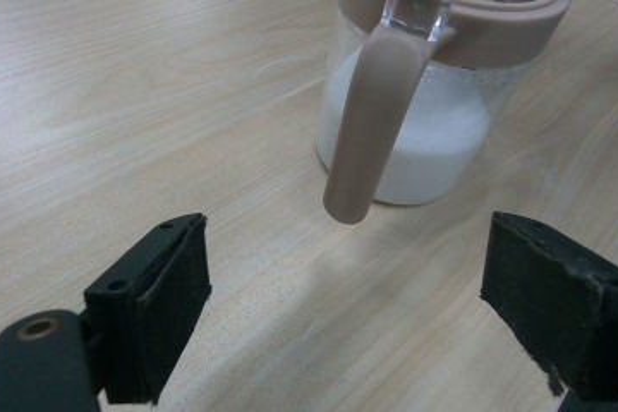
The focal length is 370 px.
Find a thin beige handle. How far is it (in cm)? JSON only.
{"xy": [397, 54], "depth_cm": 9.9}
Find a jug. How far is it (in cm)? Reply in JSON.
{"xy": [455, 76], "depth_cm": 12.5}
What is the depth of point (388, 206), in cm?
18.1
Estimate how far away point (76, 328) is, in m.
0.062
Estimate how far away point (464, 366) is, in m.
0.137
